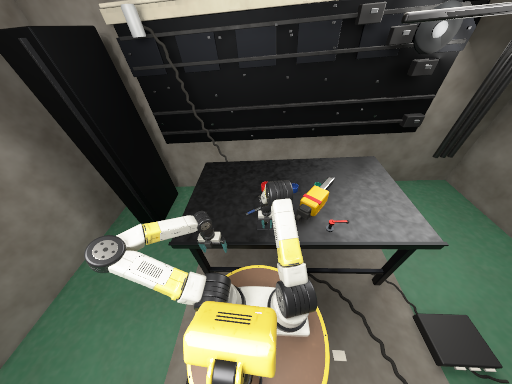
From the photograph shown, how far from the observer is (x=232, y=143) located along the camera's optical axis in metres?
2.39

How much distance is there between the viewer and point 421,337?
1379 millimetres

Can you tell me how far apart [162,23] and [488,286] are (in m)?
3.70

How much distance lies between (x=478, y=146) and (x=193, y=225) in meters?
3.37

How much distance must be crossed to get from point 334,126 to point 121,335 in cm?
294.1

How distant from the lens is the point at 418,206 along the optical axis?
2309mm

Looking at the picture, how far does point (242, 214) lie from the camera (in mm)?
1404

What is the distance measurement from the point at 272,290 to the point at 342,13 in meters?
2.14

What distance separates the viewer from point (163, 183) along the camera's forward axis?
243.6 centimetres

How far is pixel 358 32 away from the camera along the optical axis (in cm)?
156.9

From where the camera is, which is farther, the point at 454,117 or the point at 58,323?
the point at 454,117

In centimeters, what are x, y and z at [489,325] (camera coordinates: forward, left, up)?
(140.9, -182.3, -104.2)

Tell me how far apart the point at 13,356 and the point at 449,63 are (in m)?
4.59

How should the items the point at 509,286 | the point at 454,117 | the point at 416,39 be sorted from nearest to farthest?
the point at 416,39 → the point at 509,286 → the point at 454,117

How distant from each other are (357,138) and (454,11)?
1.19m

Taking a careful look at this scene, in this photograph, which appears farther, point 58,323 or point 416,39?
point 58,323

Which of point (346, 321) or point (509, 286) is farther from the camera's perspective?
point (509, 286)

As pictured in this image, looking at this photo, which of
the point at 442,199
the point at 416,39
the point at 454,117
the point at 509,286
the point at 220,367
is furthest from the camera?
the point at 442,199

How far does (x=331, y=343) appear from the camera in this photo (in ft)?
4.57

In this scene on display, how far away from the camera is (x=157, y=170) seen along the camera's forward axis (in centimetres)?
231.3

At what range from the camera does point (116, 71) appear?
5.653 ft

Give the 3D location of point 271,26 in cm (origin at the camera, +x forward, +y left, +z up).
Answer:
(155.0, -13.3, 142.1)

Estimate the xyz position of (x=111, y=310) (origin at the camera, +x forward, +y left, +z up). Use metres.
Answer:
(1.684, 1.348, -1.106)
